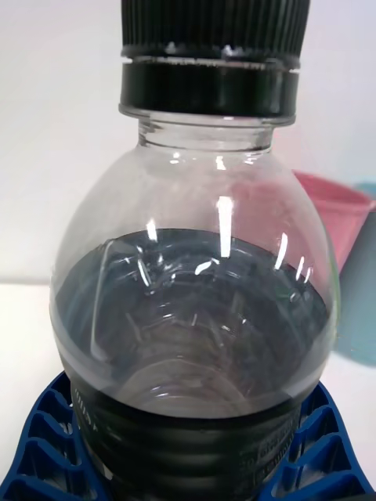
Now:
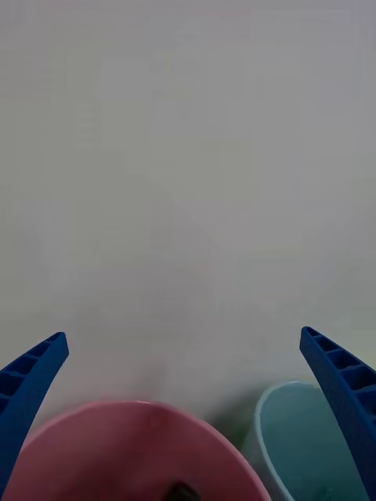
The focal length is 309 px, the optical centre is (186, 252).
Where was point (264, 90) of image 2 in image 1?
out of view
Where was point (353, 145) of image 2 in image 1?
out of view
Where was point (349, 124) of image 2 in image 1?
out of view
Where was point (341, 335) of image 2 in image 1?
out of view
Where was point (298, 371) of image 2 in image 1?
out of view
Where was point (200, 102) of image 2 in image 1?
out of view
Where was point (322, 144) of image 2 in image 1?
out of view
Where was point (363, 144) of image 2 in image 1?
out of view
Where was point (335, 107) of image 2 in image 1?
out of view
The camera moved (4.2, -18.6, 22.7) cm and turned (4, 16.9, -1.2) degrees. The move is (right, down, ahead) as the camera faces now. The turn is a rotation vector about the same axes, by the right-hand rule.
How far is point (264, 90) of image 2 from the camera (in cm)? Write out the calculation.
Same point in image 1: out of view, so can't triangulate
Depth ≈ 19.4 cm
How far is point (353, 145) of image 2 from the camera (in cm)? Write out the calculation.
Same point in image 1: out of view, so can't triangulate
Depth ≈ 23.4 cm
